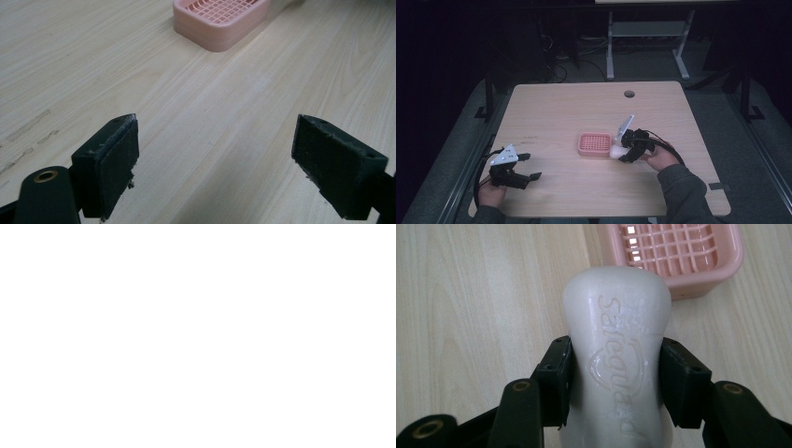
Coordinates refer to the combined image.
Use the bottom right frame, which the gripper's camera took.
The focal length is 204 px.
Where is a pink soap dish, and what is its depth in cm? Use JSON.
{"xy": [681, 257], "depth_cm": 15.4}
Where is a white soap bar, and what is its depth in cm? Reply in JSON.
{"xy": [615, 340], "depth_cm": 7.1}
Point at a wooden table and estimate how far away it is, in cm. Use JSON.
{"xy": [480, 316], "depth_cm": 15.4}
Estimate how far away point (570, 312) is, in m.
0.078
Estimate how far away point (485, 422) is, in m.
0.062
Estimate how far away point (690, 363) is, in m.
0.067
